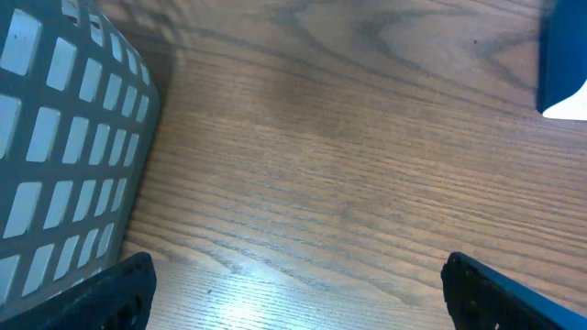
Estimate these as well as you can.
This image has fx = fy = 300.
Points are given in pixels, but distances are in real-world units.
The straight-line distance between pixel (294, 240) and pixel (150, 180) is fifteen centimetres.
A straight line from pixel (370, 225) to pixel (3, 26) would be twenty-seven centimetres long.
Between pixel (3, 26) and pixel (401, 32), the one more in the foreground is pixel (3, 26).
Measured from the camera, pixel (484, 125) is twenty-eight centimetres away.
